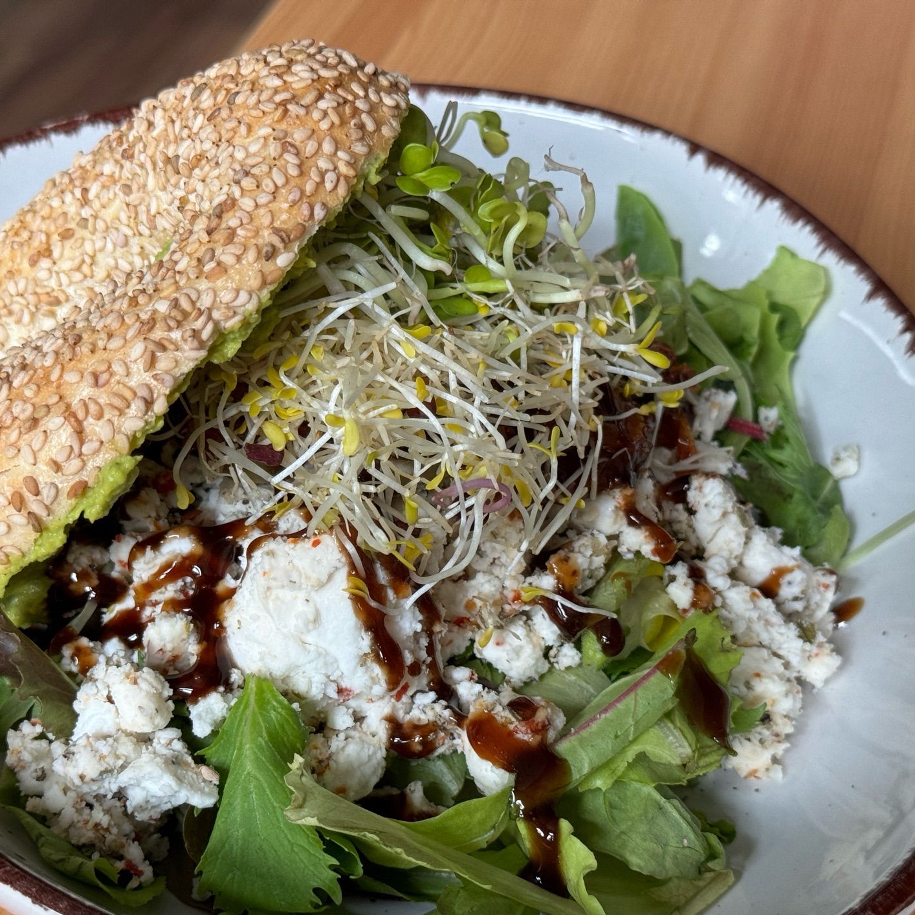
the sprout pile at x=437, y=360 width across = 76 mm.
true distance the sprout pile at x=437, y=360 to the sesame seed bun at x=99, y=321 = 51 mm.
